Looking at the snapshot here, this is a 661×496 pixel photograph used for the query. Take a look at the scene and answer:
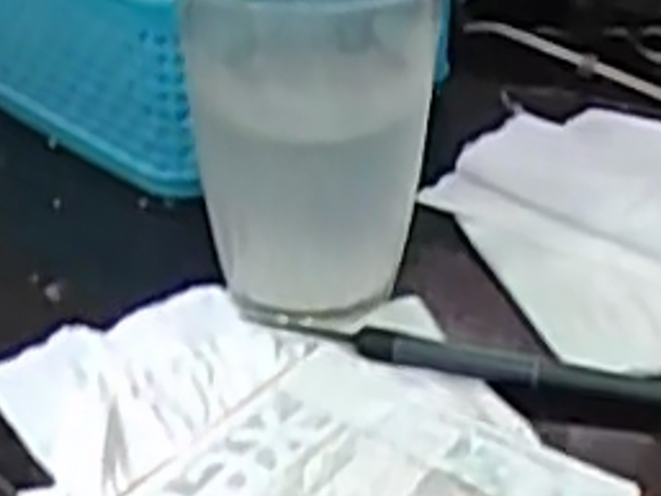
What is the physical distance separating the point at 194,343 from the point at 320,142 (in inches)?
2.60

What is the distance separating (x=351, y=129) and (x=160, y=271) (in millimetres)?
87

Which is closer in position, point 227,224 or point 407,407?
point 407,407

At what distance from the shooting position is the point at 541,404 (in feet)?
1.197

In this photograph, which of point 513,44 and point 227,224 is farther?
point 513,44

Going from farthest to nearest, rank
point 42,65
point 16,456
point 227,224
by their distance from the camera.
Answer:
point 42,65, point 227,224, point 16,456

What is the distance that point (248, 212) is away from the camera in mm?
379

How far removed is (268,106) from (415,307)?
0.073m

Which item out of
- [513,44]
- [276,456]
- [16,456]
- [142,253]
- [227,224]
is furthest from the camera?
[513,44]

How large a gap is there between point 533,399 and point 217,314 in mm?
89

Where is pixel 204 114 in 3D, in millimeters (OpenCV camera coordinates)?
(-31, -33, 369)

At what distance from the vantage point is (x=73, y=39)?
460mm

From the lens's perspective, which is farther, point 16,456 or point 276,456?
point 16,456

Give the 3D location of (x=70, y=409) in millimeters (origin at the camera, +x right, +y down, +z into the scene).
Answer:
(-62, 39, 358)

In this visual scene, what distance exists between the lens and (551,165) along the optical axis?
1.472ft

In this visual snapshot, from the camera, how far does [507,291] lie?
1.342 feet

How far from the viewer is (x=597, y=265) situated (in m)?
0.414

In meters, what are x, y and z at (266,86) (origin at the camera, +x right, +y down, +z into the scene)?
(-0.015, -0.038, 0.352)

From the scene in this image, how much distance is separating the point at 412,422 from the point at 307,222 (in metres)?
0.071

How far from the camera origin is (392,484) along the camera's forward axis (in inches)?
12.05

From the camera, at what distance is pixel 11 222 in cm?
44.4

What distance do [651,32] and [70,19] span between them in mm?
264

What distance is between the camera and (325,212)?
37.4 cm
